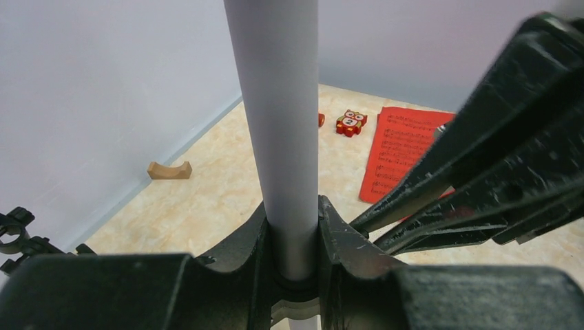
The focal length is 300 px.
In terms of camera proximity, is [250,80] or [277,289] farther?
[277,289]

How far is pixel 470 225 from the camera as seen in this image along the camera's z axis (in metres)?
0.150

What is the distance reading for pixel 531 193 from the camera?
0.109 meters

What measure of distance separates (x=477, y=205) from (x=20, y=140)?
53.3cm

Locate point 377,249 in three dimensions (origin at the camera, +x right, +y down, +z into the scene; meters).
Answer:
(0.023, 0.024, 0.083)

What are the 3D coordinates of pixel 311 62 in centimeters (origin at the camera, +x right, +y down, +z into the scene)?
(0.3, -2.4, 6.9)

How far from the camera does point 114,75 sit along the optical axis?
490 millimetres

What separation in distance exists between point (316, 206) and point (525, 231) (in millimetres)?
114

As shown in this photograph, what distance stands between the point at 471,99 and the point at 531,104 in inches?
0.85

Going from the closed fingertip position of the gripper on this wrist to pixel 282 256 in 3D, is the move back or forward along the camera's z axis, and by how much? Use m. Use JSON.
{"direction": "back", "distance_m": 0.036}

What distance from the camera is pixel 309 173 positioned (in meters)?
0.089

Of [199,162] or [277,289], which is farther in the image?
[199,162]

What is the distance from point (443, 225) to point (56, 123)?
1.721 ft

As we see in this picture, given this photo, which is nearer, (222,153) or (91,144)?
(91,144)

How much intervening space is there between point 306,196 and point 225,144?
57.1cm

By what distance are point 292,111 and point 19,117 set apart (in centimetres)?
49.2

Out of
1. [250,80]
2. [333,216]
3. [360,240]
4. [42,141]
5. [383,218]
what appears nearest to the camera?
[250,80]

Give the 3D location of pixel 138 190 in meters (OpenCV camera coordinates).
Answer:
(-0.301, 0.049, 0.561)

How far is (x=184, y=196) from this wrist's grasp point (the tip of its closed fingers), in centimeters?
44.6

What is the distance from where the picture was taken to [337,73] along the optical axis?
0.821m

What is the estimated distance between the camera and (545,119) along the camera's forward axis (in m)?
0.110

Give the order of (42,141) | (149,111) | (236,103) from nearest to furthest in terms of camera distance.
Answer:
(42,141), (149,111), (236,103)

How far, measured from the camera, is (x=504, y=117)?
11.3cm

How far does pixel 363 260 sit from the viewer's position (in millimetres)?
73

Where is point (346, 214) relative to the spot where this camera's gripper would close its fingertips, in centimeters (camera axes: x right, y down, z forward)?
(8.2, 6.4, 34.6)

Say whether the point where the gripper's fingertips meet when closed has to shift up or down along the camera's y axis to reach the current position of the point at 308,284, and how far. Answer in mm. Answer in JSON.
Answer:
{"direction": "down", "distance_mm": 29}

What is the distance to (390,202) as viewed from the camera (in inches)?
5.73
